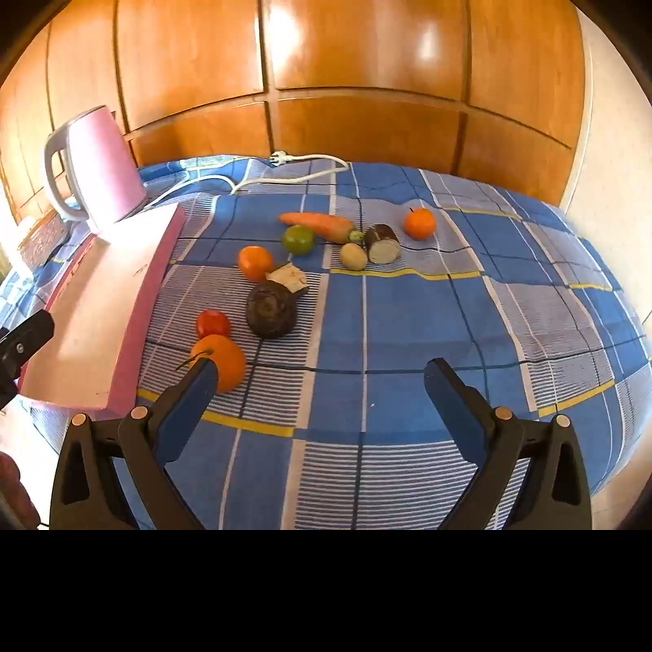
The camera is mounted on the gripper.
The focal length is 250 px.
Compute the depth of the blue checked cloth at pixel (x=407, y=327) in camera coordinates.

19.6 centimeters.

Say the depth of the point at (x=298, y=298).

21.8 centimeters.

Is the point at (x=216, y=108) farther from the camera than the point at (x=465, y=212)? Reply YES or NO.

YES.

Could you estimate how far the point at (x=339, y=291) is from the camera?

22.9 centimeters.

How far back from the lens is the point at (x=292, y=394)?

15.6 centimeters.

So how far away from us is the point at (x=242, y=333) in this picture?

19.4 centimeters.

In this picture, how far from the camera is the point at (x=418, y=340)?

18.6 centimeters.

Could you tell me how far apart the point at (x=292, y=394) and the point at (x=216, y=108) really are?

53.7 centimeters.

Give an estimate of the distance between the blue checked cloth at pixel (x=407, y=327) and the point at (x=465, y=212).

25.4 centimeters.

